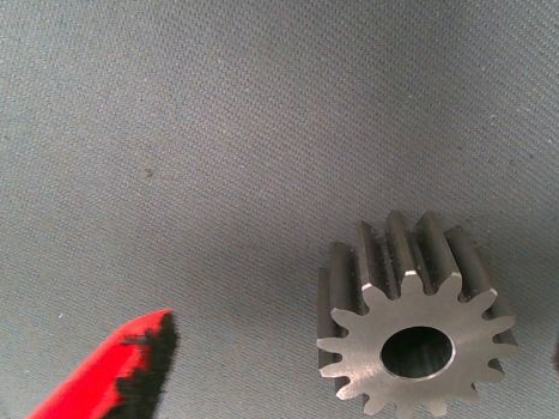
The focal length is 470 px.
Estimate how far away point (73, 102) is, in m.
0.098
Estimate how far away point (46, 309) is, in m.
0.126
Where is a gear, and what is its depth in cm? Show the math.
Position in the image: (414, 321)
Edge pixels: (319, 316), (514, 316)
Apparent span = 514 - 319 = 195 px
True span ≈ 4.1 cm
Depth = focal length * true span / apparent span = 470 * 4.1 / 195 = 9.9 cm
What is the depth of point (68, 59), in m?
0.094
